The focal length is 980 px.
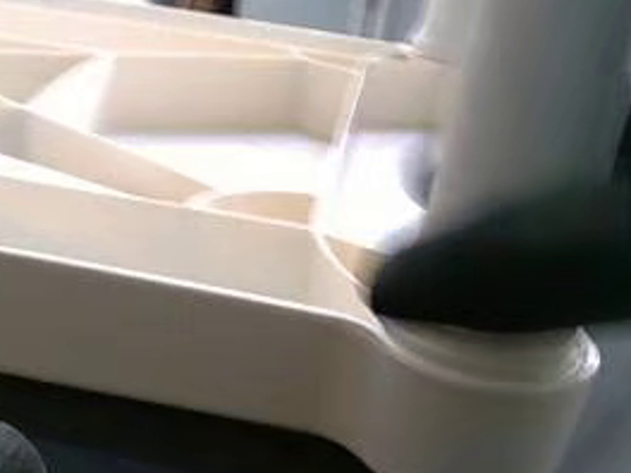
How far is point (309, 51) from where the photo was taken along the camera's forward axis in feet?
1.619

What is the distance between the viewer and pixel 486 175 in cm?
23.0

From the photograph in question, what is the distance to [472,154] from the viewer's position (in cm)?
23.1

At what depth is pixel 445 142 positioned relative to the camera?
23.9cm

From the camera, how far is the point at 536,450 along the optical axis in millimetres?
264

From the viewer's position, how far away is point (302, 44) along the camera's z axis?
19.70 inches

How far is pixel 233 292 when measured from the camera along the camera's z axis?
26.3 cm
